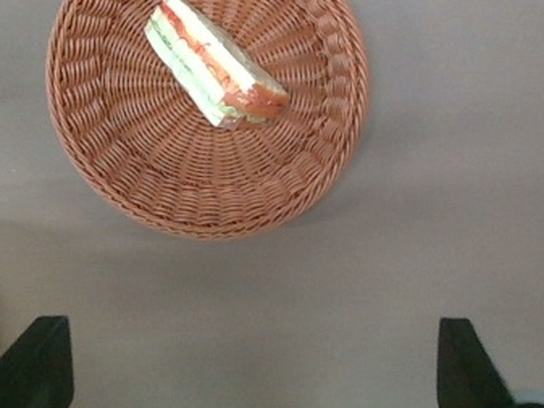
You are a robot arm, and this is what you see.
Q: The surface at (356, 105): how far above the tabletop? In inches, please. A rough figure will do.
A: 2
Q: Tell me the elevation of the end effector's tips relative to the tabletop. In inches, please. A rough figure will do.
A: 18
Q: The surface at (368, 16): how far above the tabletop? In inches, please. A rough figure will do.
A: 0
